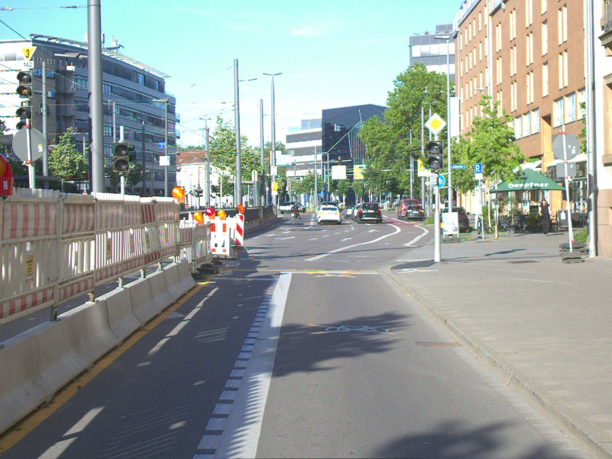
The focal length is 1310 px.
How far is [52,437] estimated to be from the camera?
865cm

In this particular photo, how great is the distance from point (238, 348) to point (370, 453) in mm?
5753

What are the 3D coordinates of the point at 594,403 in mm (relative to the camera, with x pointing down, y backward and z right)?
(1271, -9615, 2117)

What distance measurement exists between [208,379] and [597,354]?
3.78 metres

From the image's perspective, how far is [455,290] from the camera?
850 inches

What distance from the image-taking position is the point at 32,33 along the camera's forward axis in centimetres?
2626

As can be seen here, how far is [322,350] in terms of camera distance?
13.8 m

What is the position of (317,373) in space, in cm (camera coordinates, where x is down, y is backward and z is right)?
(130, -1196, 10)

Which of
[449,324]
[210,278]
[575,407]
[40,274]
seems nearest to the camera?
[575,407]

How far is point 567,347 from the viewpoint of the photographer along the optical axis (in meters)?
13.1

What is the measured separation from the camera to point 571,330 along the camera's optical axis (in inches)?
579

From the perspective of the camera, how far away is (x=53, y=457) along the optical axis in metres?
7.96

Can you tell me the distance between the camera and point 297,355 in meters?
13.3

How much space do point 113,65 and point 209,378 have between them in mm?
17921

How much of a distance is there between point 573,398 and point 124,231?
6505 millimetres

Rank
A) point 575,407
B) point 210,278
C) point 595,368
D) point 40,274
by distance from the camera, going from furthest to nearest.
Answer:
point 210,278 → point 595,368 → point 40,274 → point 575,407

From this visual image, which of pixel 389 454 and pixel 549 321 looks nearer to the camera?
pixel 389 454

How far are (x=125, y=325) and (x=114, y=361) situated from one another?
1556 mm

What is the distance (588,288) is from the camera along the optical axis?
2067cm

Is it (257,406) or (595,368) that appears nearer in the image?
(257,406)

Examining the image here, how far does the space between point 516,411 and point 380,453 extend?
206 centimetres

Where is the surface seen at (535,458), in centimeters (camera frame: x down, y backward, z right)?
(141, -812, 142)

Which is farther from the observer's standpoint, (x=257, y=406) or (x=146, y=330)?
(x=146, y=330)
